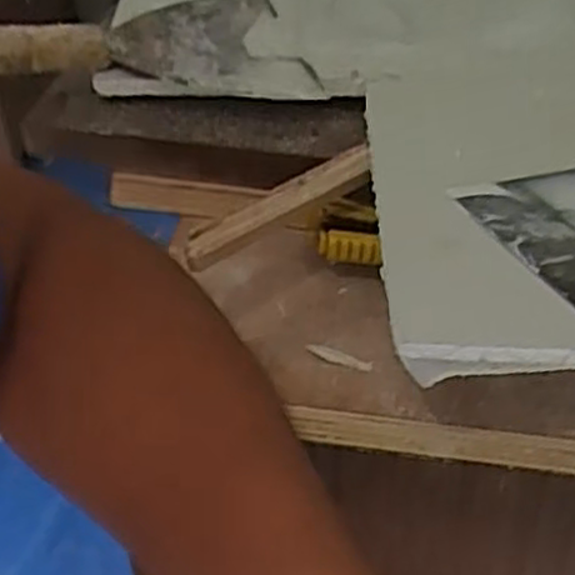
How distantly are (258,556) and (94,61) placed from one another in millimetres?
306

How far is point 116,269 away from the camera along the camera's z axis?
1.151 feet

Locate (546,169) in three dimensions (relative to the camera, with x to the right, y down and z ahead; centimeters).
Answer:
(12.0, -5.5, 40.1)

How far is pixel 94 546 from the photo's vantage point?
6.897 ft

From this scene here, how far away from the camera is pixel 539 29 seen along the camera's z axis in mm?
519

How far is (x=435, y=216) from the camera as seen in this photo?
38.6 centimetres

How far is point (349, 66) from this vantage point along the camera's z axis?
1.591 feet

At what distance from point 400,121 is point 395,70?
0.054 metres

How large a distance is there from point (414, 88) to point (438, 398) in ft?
0.610

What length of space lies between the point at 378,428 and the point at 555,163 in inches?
5.90

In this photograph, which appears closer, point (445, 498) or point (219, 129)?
point (445, 498)

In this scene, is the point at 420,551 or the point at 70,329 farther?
the point at 420,551

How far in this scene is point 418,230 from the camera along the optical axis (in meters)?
0.383

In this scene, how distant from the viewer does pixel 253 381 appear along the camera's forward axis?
1.070 feet

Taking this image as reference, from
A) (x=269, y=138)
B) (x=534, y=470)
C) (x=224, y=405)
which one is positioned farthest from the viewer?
(x=269, y=138)

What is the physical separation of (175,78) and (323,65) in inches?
3.21

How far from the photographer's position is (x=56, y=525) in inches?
86.80

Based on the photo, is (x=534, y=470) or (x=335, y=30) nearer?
(x=534, y=470)

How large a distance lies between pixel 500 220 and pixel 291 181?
10.3 centimetres

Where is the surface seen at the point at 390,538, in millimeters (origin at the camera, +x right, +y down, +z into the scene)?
(49, 120, 406)

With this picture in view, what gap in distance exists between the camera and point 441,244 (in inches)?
14.63

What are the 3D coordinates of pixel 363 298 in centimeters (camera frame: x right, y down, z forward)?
(3.8, 0.5, 43.4)

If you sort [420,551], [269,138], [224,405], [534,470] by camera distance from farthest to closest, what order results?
[269,138] > [420,551] > [534,470] > [224,405]
